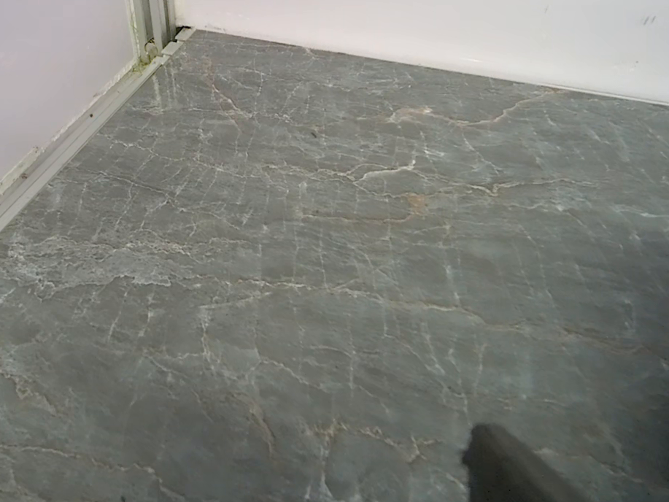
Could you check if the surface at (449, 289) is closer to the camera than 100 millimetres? nope
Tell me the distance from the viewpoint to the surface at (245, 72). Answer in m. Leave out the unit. 0.386
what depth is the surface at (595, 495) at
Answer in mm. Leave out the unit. 217
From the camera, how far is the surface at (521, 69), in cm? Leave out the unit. 43.4
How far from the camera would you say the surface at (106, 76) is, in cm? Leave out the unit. 41.0
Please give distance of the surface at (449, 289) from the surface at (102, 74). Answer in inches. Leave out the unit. 13.4
